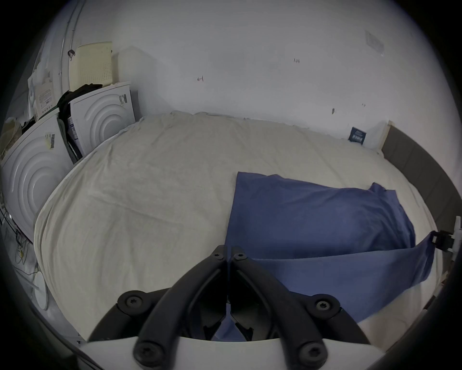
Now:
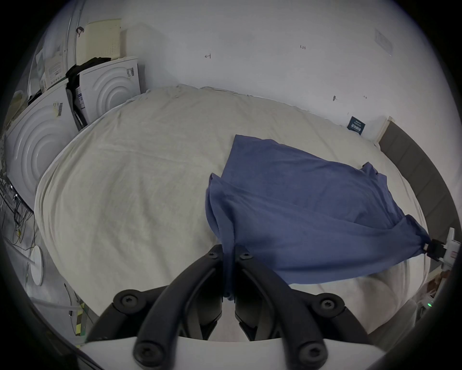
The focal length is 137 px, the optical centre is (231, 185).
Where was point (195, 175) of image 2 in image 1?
[191, 241]
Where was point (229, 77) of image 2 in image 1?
[224, 100]
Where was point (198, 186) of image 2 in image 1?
[196, 256]
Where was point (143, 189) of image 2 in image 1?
[136, 258]
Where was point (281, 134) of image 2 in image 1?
[285, 168]
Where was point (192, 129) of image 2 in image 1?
[184, 173]
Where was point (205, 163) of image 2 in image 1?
[202, 224]
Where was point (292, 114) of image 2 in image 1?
[293, 136]
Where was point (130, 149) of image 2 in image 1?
[119, 201]
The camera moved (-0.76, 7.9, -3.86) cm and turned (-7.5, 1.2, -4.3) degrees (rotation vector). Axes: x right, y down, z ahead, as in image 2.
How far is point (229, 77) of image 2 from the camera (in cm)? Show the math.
In image 1: (224, 100)
Lens distortion: too large to triangulate
Depth ≈ 80.2 cm
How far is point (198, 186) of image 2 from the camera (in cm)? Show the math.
In image 1: (196, 256)
Lens distortion: too large to triangulate
Depth ≈ 23.9 cm
